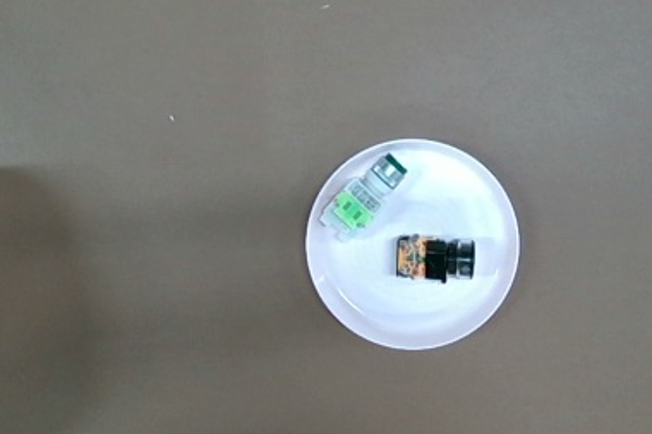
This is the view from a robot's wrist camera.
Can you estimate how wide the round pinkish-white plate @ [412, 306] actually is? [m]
0.188m
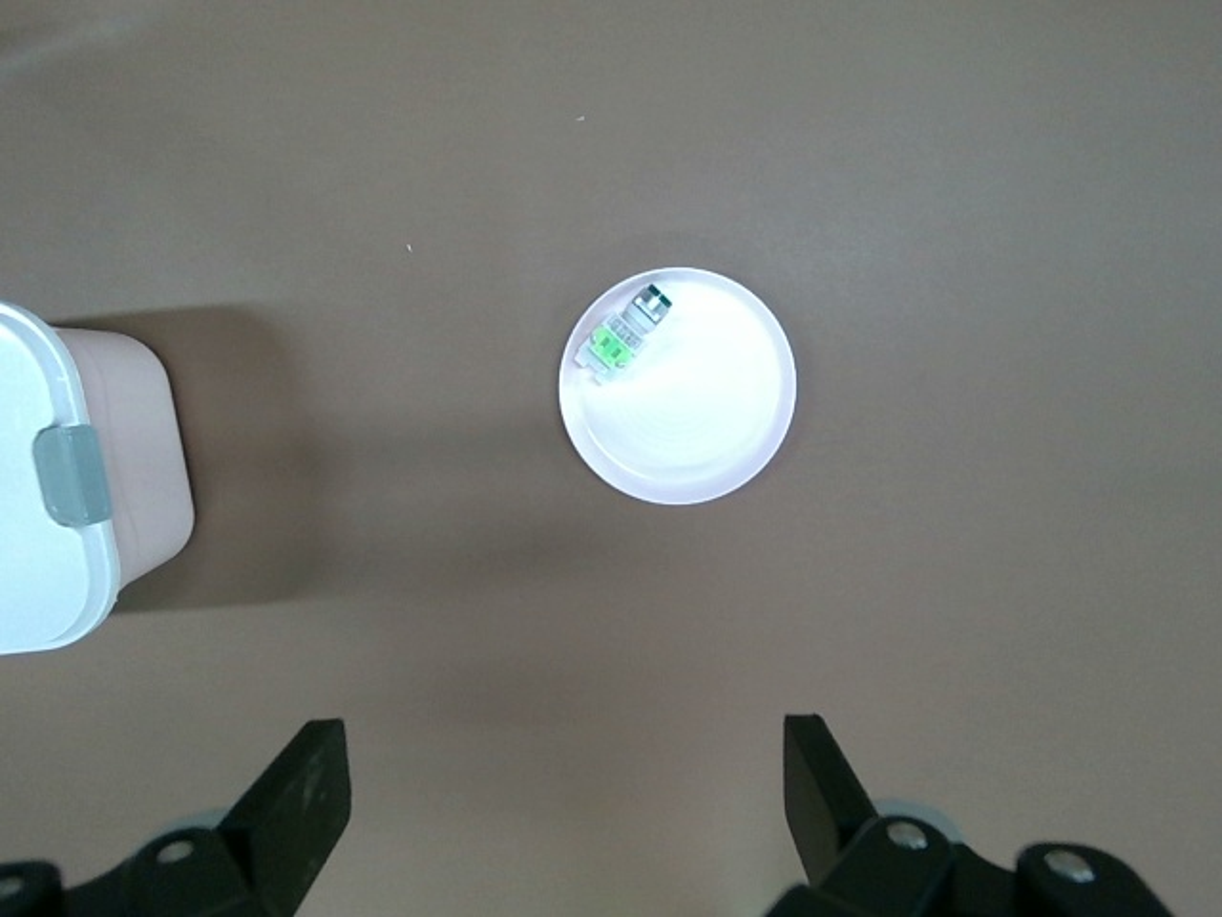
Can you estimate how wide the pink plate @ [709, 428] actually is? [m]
0.187m
